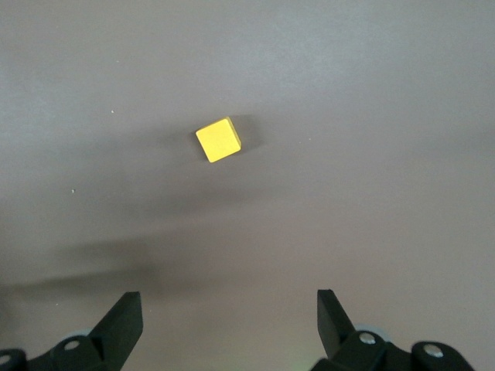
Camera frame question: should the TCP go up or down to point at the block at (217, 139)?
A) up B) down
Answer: A
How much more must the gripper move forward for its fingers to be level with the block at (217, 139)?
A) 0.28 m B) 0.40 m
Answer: A
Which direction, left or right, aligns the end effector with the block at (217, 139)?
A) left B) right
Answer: A
